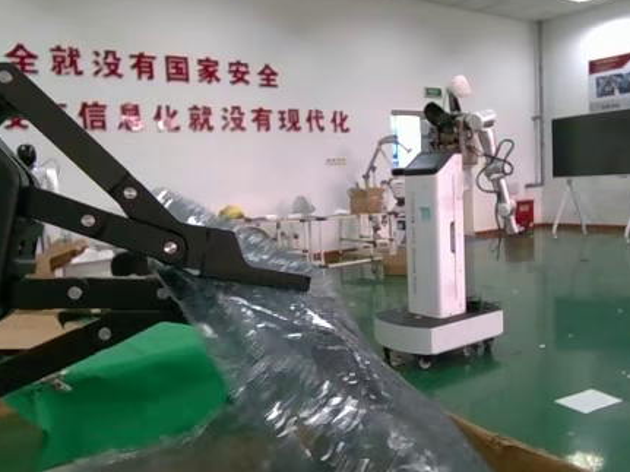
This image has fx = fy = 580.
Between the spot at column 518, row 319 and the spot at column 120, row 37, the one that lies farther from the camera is the spot at column 120, row 37.
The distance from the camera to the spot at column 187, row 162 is 5.54 m.
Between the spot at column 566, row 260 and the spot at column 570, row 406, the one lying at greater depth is the spot at column 566, row 260.
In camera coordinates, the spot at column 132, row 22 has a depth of 5.22 m.
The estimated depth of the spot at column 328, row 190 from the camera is 6.22 m.
